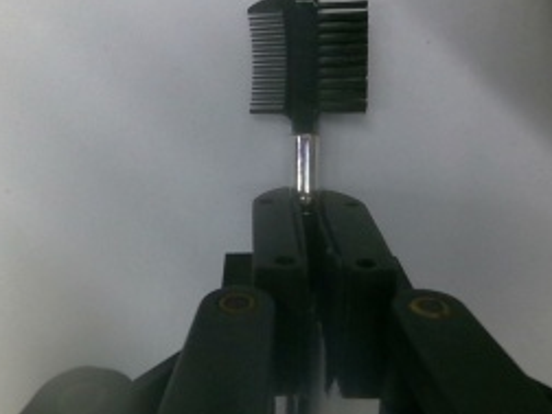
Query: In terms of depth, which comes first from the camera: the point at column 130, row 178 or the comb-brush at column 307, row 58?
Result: The comb-brush at column 307, row 58
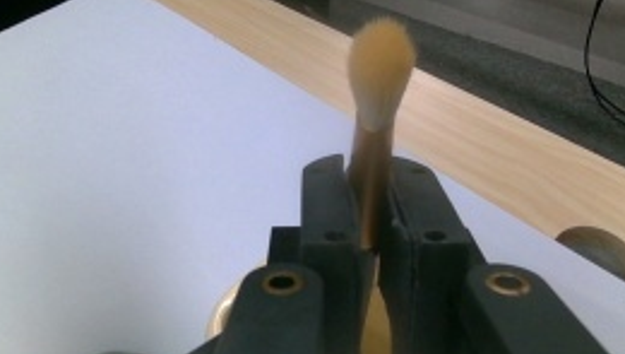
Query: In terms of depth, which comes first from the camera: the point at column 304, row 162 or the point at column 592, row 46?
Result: The point at column 304, row 162
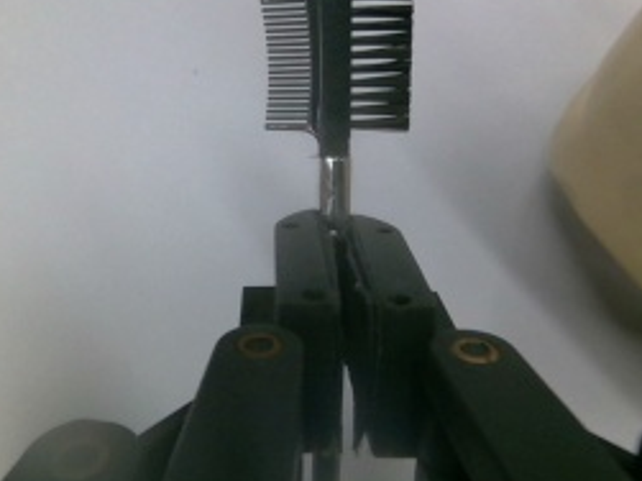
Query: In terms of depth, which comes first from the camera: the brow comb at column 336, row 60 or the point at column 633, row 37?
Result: The brow comb at column 336, row 60
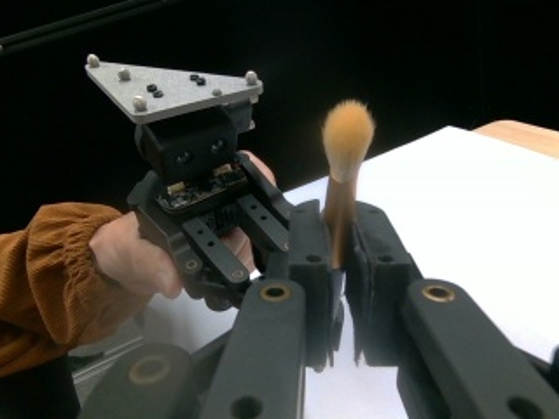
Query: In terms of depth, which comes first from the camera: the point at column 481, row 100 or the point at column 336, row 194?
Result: The point at column 336, row 194
